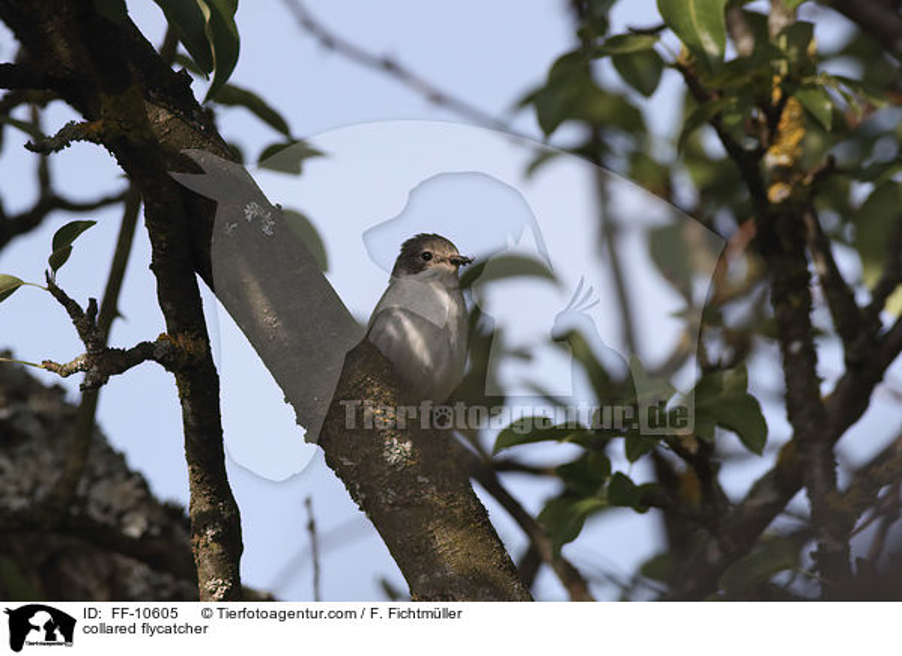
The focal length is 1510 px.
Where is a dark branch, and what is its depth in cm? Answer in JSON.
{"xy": [526, 525], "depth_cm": 95.1}
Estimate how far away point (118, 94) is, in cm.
68.5
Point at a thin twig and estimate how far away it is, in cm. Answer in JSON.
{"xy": [93, 394], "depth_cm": 91.3}
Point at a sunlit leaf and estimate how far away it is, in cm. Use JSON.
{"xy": [537, 432], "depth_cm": 78.8}
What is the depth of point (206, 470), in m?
0.727
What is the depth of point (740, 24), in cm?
96.8
